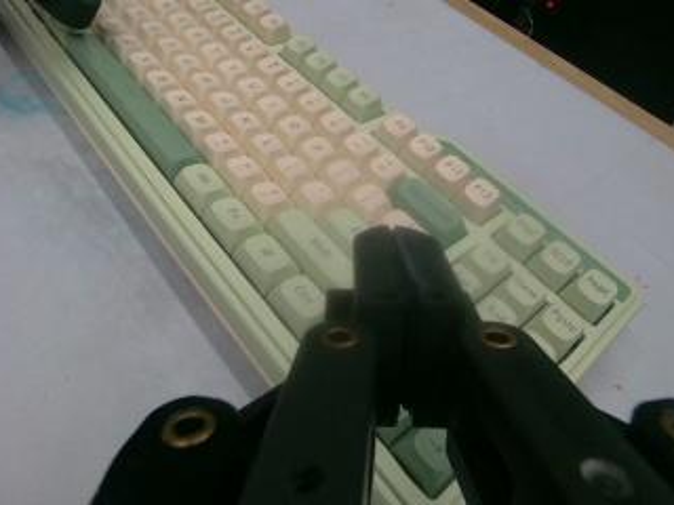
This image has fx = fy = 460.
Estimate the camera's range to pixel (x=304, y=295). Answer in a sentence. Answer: The camera is separated from pixel (x=304, y=295) by 0.166 metres.
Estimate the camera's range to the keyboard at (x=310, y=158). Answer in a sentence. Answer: The camera is separated from the keyboard at (x=310, y=158) by 0.216 metres.
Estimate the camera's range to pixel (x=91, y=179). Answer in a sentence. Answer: The camera is separated from pixel (x=91, y=179) by 0.220 metres.
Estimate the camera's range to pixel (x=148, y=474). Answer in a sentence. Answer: The camera is separated from pixel (x=148, y=474) by 0.053 metres.
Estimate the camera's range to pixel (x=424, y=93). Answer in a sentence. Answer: The camera is separated from pixel (x=424, y=93) by 0.343 metres.
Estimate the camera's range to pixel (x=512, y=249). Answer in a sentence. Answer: The camera is separated from pixel (x=512, y=249) by 0.201 metres.
